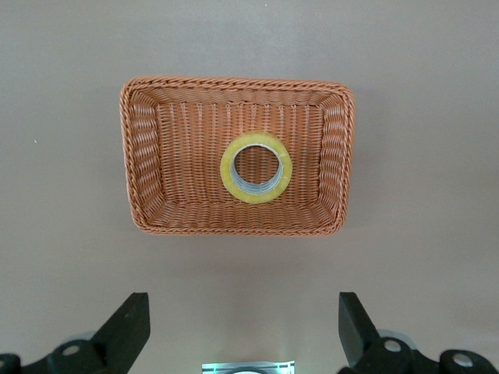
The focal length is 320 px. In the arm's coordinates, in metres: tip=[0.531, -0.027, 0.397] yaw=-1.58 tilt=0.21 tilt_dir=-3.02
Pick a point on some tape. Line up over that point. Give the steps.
Tape: pixel (250, 193)
Spot straight below the gripper: (252, 146)
Error right in the image ~ -0.004 m
Error up in the image ~ -0.066 m
Image right, in the arm's axes = (cos(yaw), sin(yaw)) = (cos(-1.58), sin(-1.58)) = (-0.009, -1.000)
Image up, in the arm's axes = (-sin(yaw), cos(yaw)) = (1.000, -0.009)
Move = error right * image right + error up * image up = -0.004 * (-0.009, -1.000) + (-0.066) * (1.000, -0.009) = (-0.066, 0.005) m
New position = tip + move = (0.531, -0.027) + (-0.066, 0.005) = (0.465, -0.022) m
Distance to move = sqrt((-0.066)**2 + 0.005**2) = 0.066 m
Lined up before the move (within 0.02 m)? 0.066 >= 0.02, so no
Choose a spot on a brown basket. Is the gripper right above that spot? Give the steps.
Brown basket: pixel (180, 120)
Spot straight below the gripper: (252, 146)
Error right in the image ~ -0.115 m
Error up in the image ~ 0.045 m
Image right, in the arm's axes = (cos(yaw), sin(yaw)) = (cos(-1.58), sin(-1.58)) = (-0.009, -1.000)
Image up, in the arm's axes = (-sin(yaw), cos(yaw)) = (1.000, -0.009)
Move = error right * image right + error up * image up = -0.115 * (-0.009, -1.000) + 0.045 * (1.000, -0.009) = (0.046, 0.115) m
New position = tip + move = (0.531, -0.027) + (0.046, 0.115) = (0.577, 0.088) m
Distance to move = sqrt(0.046**2 + 0.115**2) = 0.124 m
Lined up (within 0.02 m)? 0.124 >= 0.02, so no
